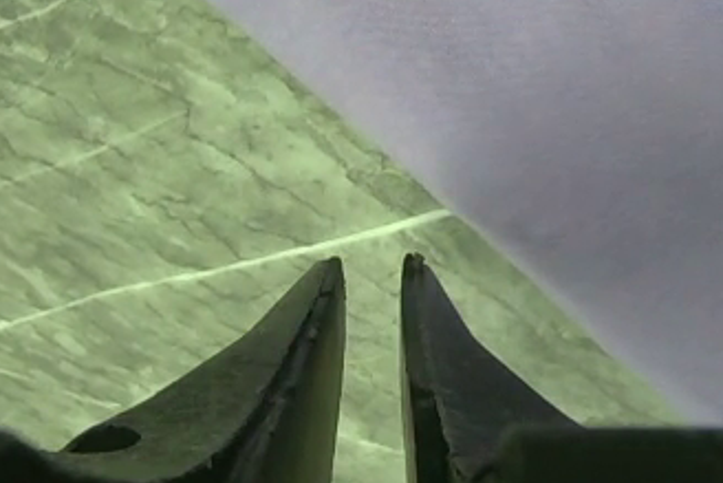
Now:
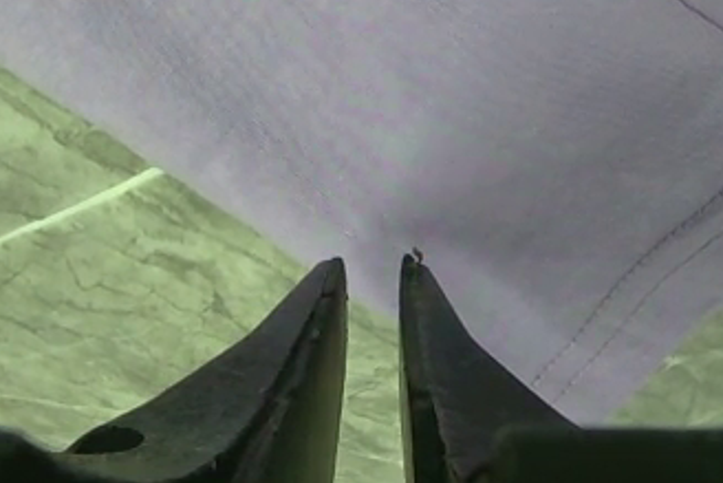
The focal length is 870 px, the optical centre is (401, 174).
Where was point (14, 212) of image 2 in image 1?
[284, 236]
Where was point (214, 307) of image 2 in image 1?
hidden
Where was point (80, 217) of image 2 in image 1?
[347, 247]
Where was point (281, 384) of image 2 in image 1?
on the gripper
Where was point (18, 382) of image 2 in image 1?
hidden
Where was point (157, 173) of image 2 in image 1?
[436, 216]
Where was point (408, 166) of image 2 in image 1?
[683, 238]
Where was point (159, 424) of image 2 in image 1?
on the gripper
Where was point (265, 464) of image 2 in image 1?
on the gripper
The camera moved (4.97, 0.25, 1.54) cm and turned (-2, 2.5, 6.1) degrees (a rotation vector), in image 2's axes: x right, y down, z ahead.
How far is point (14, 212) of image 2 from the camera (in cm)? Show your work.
In image 1: (284, 236)
Lens distortion: small
Without the rotation = (284, 236) rotated by (2, -2.5, -6.1) degrees = (251, 220)
Shift in x = 251 - 14 = 237 px
Pixels from centre = 251 - 401 = -150 px
Depth = (focal length * move right - pixels from centre * move ahead) / shift = (870 * 4.97 - (-150) * 1.54) / 237 = (4323.9 - (-231)) / 237 = 4554.9 / 237 = 19.2 cm
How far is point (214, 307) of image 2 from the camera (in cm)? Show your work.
In image 1: hidden, so can't triangulate
Depth by eye ≈ 20.1 cm
